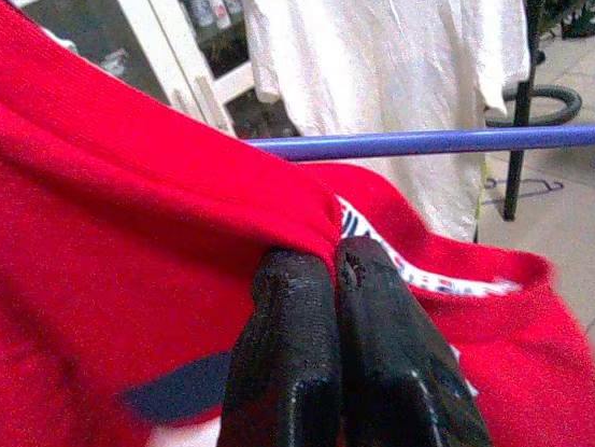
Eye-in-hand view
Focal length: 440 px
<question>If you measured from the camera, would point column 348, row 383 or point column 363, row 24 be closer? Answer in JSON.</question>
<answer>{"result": "point column 348, row 383"}</answer>
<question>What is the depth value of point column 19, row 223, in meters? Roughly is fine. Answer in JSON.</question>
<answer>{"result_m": 0.10}</answer>
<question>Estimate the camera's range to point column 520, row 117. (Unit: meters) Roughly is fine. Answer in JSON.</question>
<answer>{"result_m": 0.92}</answer>
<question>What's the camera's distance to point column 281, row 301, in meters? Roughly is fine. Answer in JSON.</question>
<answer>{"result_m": 0.07}</answer>
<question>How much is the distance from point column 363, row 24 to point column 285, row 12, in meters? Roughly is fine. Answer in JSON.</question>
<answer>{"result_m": 0.11}</answer>
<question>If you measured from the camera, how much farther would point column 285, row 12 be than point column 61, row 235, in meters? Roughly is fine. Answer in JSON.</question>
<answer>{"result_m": 0.53}</answer>
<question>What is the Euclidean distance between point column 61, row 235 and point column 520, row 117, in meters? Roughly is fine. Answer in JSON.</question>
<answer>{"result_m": 0.99}</answer>
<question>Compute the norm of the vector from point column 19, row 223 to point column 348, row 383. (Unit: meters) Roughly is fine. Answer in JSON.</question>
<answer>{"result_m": 0.08}</answer>
